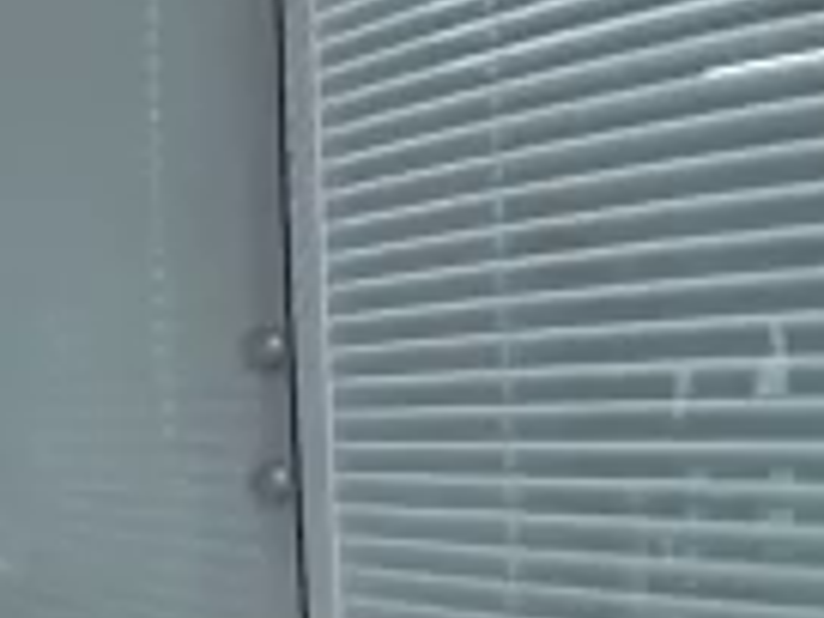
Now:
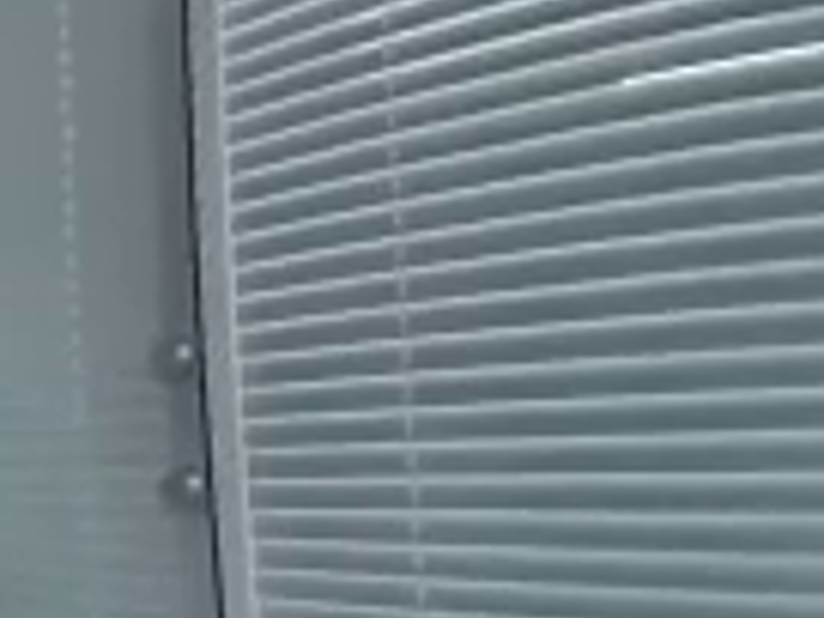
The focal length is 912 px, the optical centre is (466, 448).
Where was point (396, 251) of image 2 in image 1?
[492, 242]
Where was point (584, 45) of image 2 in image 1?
[676, 34]
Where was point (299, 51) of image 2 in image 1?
[394, 35]
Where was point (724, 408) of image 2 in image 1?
[820, 415]
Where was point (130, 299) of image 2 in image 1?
[212, 289]
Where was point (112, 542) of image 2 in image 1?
[189, 532]
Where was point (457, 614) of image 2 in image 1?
out of view
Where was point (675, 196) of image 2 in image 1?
[774, 194]
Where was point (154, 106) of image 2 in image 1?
[239, 95]
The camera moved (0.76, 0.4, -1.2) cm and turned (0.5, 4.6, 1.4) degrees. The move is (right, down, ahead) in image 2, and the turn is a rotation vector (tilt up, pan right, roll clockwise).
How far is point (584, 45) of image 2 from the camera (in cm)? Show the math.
In image 1: (676, 34)
Lens distortion: too large to triangulate
Depth ≈ 51.4 cm
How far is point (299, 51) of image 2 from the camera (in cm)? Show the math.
In image 1: (394, 35)
Lens distortion: too large to triangulate
Depth ≈ 61.1 cm
